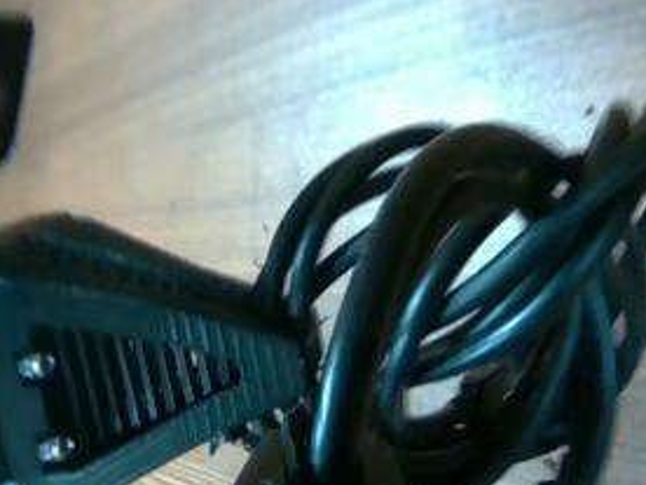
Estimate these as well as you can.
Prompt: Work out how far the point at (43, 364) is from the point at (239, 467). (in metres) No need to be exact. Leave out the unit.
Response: 0.32

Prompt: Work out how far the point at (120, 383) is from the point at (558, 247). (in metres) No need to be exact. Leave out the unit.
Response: 0.10

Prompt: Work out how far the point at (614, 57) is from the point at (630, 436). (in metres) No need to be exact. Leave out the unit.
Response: 0.15

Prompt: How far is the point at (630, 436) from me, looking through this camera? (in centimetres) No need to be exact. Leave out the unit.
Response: 29

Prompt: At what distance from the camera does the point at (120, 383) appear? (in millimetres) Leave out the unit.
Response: 177

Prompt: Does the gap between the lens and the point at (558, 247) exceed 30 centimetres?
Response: No

